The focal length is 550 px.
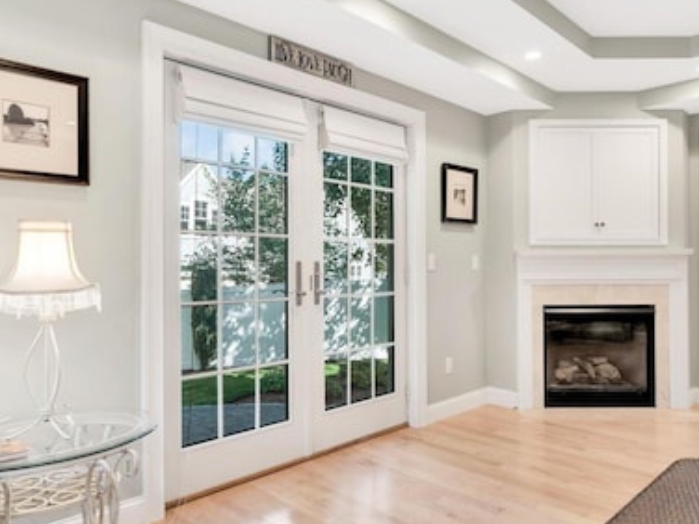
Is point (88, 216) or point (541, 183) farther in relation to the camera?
point (541, 183)

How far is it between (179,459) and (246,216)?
123cm

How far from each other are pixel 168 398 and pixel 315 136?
1637mm

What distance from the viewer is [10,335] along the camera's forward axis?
2.02 m

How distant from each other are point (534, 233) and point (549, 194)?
32 cm

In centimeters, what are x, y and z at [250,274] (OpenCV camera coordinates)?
(-52, 7, 286)

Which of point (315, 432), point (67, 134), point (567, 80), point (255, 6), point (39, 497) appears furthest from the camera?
point (567, 80)

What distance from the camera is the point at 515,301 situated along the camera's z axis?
420cm

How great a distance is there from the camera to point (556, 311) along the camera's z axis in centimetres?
418

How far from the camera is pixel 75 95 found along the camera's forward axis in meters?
2.18

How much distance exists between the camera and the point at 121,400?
7.49 ft

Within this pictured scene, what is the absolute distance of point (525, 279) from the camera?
4174mm

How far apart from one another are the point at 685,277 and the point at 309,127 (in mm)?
3040

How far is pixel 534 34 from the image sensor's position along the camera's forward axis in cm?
319

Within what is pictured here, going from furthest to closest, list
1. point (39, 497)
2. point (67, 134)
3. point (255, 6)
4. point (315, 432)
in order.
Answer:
point (315, 432) → point (255, 6) → point (67, 134) → point (39, 497)

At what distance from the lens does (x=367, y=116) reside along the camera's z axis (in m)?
3.50

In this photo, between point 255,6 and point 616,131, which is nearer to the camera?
point 255,6

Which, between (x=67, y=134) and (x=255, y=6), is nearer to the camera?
(x=67, y=134)

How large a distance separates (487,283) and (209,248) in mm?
2451

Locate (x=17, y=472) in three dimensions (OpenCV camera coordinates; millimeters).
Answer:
(-912, 582, 1493)

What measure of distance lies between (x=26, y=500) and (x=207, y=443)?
3.21 feet

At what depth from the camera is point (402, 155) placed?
3688mm

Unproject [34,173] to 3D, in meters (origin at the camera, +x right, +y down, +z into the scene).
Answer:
(-1.17, -0.33, 2.07)
